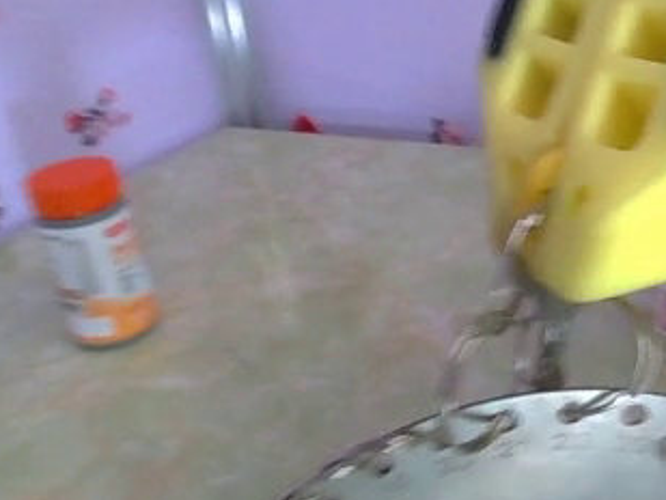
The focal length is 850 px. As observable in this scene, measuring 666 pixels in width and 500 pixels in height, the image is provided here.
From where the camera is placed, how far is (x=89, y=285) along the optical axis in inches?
20.49

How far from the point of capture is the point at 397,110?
0.876m

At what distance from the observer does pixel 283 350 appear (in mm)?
511

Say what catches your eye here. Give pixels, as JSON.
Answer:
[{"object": "keyring", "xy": [468, 494]}]

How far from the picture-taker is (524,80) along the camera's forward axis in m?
0.141

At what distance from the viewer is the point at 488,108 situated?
0.472 ft

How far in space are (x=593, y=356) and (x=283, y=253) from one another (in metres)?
0.259

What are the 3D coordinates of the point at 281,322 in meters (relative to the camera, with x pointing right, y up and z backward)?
(-0.031, -0.045, -0.541)

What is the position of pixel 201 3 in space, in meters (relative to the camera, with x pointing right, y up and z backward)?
(-0.136, 0.260, -0.917)

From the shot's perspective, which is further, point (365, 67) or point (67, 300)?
point (365, 67)

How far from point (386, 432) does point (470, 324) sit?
0.346 ft

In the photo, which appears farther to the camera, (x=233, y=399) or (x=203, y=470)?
(x=233, y=399)

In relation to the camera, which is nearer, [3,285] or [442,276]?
[442,276]

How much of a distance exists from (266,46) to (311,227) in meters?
0.337

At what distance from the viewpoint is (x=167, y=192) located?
777 millimetres

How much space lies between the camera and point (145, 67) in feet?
2.839

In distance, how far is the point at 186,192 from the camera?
771 mm

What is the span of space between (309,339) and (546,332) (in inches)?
14.87
